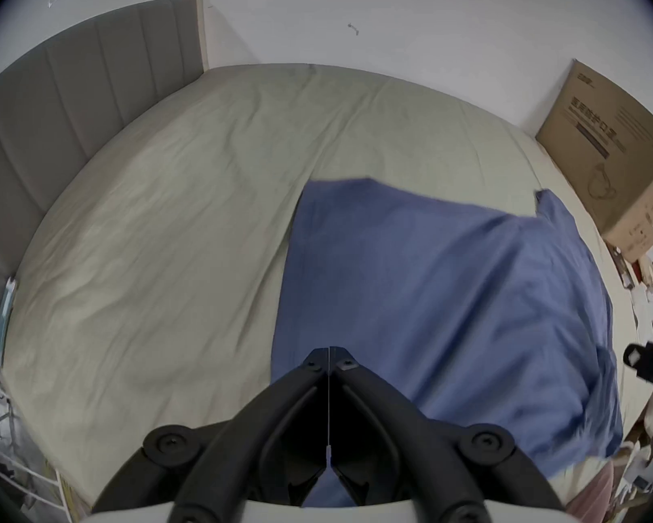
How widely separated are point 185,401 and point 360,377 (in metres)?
0.159

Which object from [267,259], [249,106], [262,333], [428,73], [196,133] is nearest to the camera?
[262,333]

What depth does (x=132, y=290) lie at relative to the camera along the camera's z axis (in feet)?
0.604

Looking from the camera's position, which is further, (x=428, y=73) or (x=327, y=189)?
(x=428, y=73)

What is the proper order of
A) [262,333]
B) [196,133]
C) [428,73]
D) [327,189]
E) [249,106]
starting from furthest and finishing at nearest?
[428,73] → [249,106] → [196,133] → [327,189] → [262,333]

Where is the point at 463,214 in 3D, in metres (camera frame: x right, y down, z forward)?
(0.191, -0.064, 0.281)

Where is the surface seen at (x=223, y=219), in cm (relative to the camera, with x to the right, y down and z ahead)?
(-11.6, -4.7, 24.0)

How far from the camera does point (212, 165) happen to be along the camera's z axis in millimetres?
288

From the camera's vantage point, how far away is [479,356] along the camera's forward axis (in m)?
0.186

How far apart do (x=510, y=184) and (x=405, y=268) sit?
14.38 inches

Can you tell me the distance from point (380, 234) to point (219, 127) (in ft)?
1.156

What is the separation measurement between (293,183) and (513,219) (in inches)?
13.52

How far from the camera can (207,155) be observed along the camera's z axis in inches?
11.84

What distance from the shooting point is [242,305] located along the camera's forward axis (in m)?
0.193

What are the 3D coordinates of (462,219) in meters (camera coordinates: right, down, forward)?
(0.187, -0.057, 0.276)

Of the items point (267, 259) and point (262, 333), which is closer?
point (262, 333)

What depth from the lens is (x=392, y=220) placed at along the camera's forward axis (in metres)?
0.260

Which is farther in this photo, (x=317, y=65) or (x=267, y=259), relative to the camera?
(x=317, y=65)

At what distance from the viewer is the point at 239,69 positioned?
0.591m

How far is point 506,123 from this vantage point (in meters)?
0.628

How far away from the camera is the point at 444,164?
34.6 centimetres

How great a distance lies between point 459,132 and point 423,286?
46.4 centimetres

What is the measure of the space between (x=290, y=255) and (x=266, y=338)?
8.4cm
